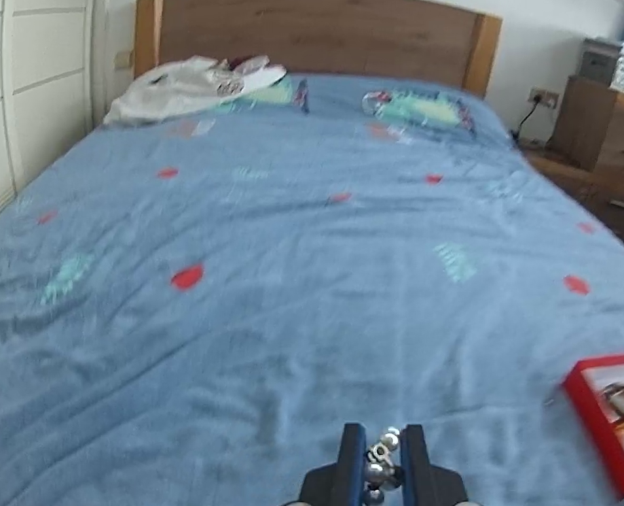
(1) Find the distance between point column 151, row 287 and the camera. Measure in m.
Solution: approx. 0.445 metres
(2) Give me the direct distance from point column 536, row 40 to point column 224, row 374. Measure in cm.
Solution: approx. 199.7 centimetres
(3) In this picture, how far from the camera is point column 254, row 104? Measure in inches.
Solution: approx. 48.9 inches
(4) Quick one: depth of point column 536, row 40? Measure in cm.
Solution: approx. 152.6 centimetres
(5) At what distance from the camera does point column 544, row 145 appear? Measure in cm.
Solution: approx. 175.6 centimetres
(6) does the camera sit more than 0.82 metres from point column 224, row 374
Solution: no
